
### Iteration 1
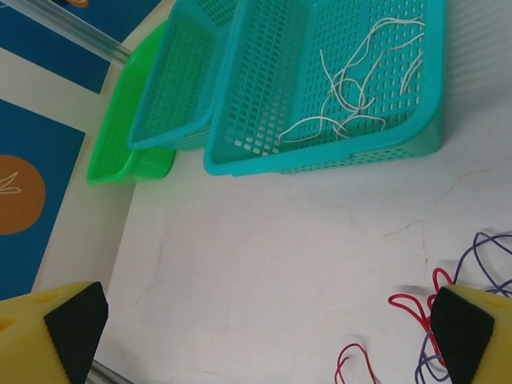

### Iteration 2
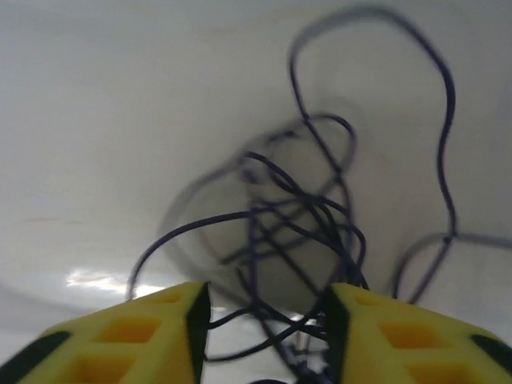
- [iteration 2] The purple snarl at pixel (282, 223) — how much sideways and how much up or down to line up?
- 0.005m right, 0.007m up
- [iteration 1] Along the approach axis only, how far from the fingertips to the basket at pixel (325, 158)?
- 0.170m
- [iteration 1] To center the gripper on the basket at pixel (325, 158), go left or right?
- right
